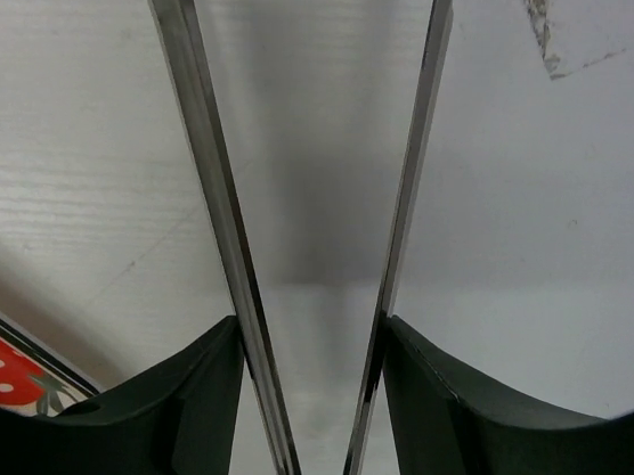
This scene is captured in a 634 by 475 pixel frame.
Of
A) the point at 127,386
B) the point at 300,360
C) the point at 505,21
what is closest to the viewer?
the point at 127,386

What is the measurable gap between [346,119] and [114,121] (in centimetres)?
7.6

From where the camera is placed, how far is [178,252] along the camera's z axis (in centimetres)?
16.8

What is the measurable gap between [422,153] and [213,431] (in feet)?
0.370

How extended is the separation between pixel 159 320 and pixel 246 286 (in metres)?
0.040

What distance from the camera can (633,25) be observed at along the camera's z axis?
0.149 metres

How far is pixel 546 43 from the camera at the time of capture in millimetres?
149

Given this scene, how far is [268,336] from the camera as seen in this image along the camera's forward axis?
0.603 feet

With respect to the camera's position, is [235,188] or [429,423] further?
[235,188]

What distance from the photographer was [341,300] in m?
0.181

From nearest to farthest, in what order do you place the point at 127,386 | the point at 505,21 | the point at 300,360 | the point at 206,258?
1. the point at 127,386
2. the point at 505,21
3. the point at 206,258
4. the point at 300,360

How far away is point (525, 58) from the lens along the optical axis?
0.150 m

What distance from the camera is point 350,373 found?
0.196 meters

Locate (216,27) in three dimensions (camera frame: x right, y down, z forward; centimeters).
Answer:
(-3.1, -6.4, 14.0)

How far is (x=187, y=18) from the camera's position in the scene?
13.8 cm

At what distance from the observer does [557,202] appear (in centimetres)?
17.1

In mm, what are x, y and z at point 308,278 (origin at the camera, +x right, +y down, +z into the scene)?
(-3, 16, 176)

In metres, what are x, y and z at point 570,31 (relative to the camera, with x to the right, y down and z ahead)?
(0.083, -0.067, 0.148)

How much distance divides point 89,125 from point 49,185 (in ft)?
0.086

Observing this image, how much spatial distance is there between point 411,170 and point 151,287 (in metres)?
0.108

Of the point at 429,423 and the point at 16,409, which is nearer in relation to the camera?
the point at 429,423

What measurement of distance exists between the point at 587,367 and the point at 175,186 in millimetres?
199
